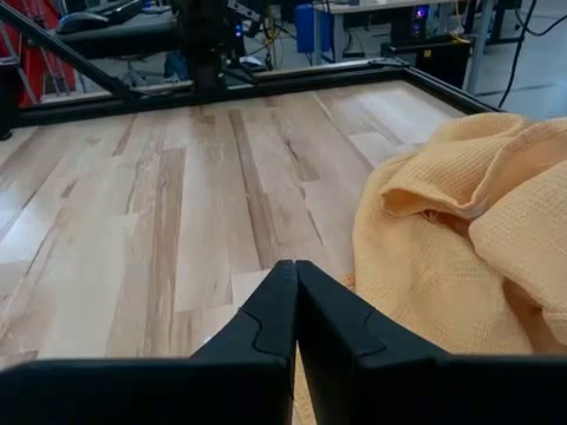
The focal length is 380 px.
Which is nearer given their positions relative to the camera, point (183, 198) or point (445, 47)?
point (183, 198)

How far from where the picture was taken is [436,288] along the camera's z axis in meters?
0.254

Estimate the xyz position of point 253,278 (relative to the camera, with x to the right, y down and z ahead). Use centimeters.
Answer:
(-2.4, 5.1, 30.2)

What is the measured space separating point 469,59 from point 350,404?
2.646 metres

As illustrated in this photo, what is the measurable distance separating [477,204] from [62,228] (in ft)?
1.226

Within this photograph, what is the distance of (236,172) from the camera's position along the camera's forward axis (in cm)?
45.3

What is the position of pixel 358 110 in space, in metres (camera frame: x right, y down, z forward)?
(0.115, -0.158, 0.602)

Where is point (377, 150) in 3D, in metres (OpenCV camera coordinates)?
(0.115, -0.076, 0.480)

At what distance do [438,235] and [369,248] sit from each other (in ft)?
0.173

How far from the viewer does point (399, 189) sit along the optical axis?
315 mm

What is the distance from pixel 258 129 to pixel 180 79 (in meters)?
0.329

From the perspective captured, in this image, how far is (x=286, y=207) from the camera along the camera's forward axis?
1.264ft

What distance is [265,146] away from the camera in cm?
51.1

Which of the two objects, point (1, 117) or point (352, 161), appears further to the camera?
point (1, 117)

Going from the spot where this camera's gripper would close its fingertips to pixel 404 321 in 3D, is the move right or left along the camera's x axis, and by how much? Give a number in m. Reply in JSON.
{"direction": "right", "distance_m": 0.065}

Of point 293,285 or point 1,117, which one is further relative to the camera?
point 1,117

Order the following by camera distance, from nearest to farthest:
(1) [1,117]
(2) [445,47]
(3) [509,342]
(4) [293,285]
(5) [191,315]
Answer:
1. (4) [293,285]
2. (3) [509,342]
3. (5) [191,315]
4. (1) [1,117]
5. (2) [445,47]

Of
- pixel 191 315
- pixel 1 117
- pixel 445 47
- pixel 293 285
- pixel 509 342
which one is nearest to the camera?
pixel 293 285

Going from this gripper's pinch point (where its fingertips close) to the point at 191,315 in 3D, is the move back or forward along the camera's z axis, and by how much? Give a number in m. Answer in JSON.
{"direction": "forward", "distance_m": 0.162}

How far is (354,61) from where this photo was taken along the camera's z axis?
0.799 m

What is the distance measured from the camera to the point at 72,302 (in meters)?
0.287

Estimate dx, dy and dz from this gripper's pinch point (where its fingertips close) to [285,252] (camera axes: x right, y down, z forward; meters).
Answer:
(-0.004, 0.014, 0.217)

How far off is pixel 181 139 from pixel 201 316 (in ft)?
1.123

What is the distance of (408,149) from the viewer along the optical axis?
477mm

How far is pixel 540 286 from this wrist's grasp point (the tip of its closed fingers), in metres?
0.164

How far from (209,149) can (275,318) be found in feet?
1.532

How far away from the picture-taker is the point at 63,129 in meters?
0.619
